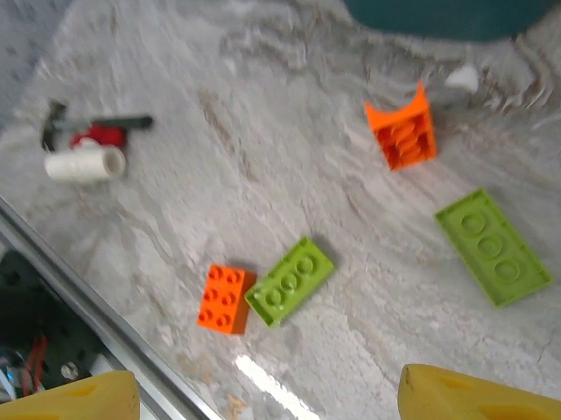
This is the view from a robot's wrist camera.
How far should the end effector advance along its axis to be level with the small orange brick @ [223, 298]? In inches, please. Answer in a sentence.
Moving straight along its axis, the tool tip reaches the level of the small orange brick @ [223, 298] after 7 in.
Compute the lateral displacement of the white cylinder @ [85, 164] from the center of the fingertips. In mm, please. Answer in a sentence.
Lining my fingers up with the white cylinder @ [85, 164] takes a sideways move of 173 mm left.
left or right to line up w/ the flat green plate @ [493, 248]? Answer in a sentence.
Relative to the end effector, the flat green plate @ [493, 248] falls on the right.
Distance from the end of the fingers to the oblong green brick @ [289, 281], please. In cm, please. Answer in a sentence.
From the fingertips, the distance to the oblong green brick @ [289, 281] comes to 18 cm.
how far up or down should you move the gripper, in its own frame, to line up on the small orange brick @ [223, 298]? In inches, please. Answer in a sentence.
The gripper's vertical error to the small orange brick @ [223, 298], expressed in its own frame, is 3 in down.
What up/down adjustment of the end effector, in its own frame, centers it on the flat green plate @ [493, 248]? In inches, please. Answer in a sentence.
The TCP, moving up or down in the end effector's frame to center on the flat green plate @ [493, 248], needs to go 1 in down.
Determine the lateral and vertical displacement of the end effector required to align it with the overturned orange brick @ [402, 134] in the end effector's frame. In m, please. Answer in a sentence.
To line the gripper up with the overturned orange brick @ [402, 134] in its own frame, it should move 0.08 m right and 0.03 m up.
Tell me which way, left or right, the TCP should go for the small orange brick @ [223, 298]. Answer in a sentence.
Measured against the claw, the small orange brick @ [223, 298] lies left.
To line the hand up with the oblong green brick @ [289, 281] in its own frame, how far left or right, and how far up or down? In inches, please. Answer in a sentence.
The alignment correction needed for the oblong green brick @ [289, 281] in the tool frame is 1 in right and 3 in down.
